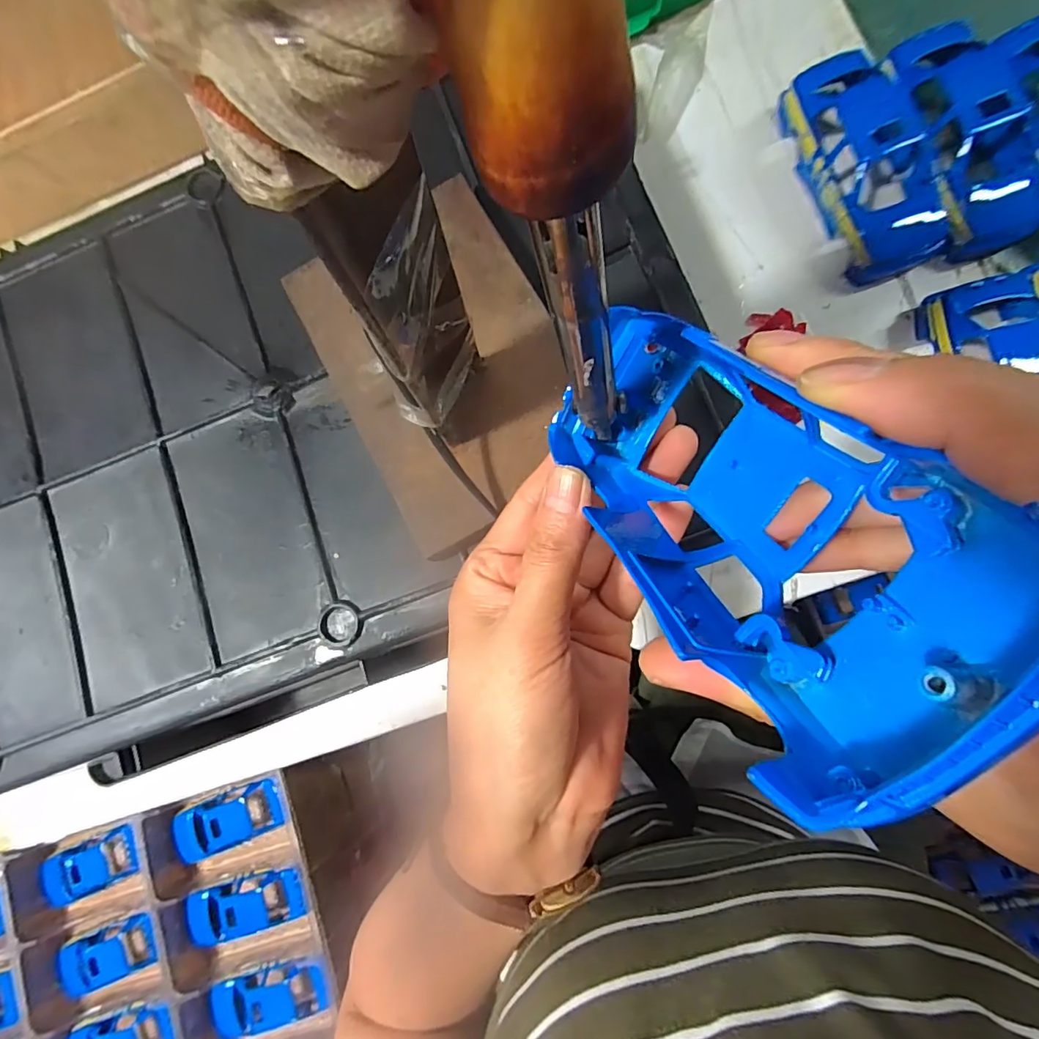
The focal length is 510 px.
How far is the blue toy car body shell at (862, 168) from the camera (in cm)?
30.1
